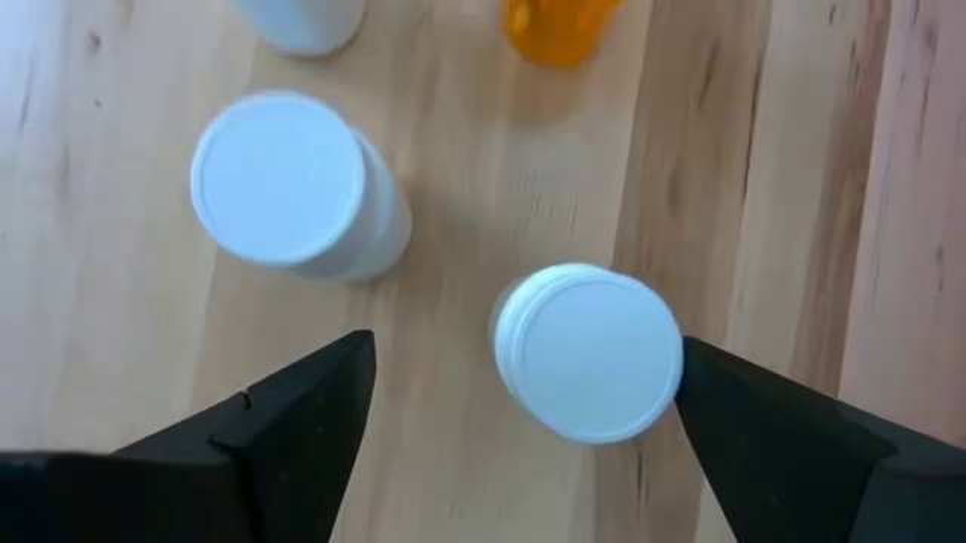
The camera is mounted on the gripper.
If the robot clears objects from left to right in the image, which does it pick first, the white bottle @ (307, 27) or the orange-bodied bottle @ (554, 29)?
the white bottle
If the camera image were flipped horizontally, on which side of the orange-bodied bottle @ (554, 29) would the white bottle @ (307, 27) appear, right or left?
right
